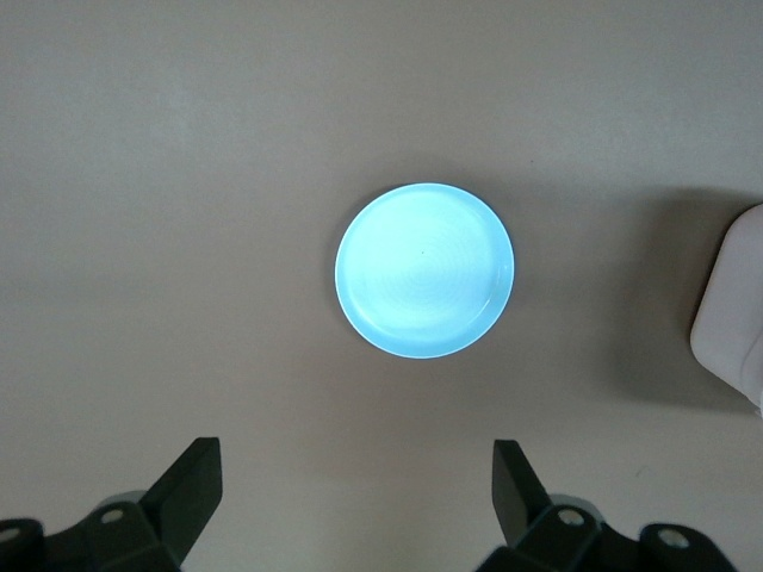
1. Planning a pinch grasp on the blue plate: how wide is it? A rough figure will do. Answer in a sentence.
Side to side, the width of the blue plate is about 7in.
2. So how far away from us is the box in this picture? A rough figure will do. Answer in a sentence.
The box lies at roughly 18in from the camera.
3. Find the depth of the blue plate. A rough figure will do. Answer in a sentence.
The distance between the lens and the blue plate is 19in.
